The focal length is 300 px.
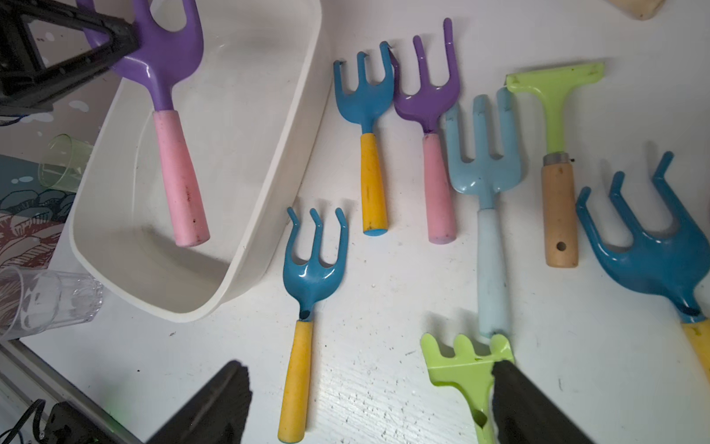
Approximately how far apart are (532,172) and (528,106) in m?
0.06

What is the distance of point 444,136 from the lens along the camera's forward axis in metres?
0.30

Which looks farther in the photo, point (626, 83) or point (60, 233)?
point (60, 233)

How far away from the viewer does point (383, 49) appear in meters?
0.33

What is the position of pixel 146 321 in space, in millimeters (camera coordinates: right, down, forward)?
(-273, 120, 405)

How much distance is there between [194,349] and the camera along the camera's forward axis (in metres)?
0.37

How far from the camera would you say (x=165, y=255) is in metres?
0.41

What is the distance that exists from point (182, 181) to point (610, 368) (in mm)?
345

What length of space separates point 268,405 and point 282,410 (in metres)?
0.04

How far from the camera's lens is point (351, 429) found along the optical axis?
294mm

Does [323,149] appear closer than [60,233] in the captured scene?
Yes

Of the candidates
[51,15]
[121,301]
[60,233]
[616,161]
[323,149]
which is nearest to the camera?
[51,15]

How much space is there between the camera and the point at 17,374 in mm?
471

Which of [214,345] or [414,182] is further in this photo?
[214,345]

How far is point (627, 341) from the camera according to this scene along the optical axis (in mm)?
231

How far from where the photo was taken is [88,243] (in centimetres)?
36.9

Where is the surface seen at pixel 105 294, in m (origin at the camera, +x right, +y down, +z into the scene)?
(-0.355, 0.094, 0.440)

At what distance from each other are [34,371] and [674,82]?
0.83m

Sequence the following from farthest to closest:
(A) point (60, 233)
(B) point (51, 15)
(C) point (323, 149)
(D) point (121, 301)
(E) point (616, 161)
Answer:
1. (A) point (60, 233)
2. (D) point (121, 301)
3. (C) point (323, 149)
4. (E) point (616, 161)
5. (B) point (51, 15)

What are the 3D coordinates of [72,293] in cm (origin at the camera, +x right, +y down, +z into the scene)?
(-37.5, 8.7, 41.1)

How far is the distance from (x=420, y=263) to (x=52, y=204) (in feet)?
2.11

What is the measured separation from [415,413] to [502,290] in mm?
131

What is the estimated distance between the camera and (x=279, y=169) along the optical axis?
279mm
